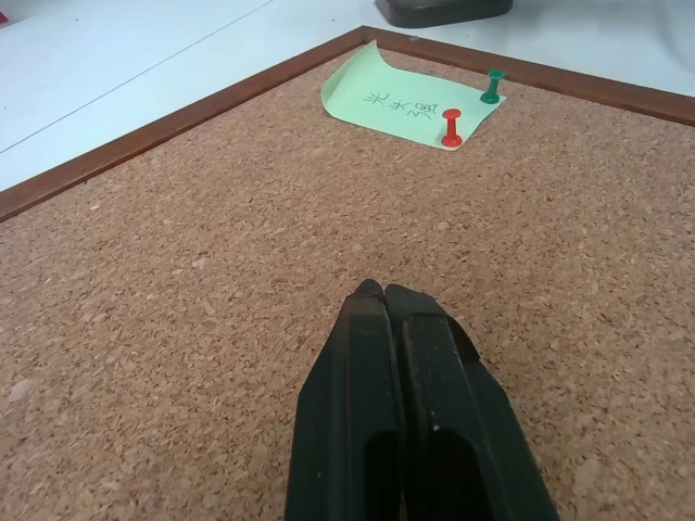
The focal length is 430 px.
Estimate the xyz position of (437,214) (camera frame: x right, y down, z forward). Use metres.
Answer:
(0.028, -0.016, 0.135)

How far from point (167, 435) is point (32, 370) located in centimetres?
4.6

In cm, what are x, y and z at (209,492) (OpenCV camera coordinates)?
(-2.8, 4.6, 8.5)

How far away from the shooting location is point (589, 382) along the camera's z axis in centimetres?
9.3

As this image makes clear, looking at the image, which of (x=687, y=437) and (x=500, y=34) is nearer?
(x=687, y=437)

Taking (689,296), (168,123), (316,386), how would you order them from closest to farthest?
(316,386)
(689,296)
(168,123)

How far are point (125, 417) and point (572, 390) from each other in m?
0.100

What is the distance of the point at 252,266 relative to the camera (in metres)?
0.127

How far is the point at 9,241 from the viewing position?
148 millimetres

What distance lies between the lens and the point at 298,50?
28.1 cm

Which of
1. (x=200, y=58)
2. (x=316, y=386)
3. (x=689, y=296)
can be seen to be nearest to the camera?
(x=316, y=386)

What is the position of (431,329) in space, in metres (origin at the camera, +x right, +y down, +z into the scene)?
(0.015, 0.012, 0.076)

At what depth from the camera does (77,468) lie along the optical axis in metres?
0.090

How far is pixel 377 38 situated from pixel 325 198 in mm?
147

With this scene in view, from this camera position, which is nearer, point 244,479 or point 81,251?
point 244,479

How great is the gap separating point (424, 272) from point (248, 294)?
49 mm

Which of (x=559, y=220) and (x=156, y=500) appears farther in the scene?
(x=559, y=220)

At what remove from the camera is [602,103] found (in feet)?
0.566

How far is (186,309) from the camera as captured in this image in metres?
0.118

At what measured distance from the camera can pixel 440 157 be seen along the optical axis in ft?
0.513

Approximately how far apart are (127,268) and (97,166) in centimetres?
6.7

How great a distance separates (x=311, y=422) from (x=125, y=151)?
6.41 inches

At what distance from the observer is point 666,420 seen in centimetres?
8.6
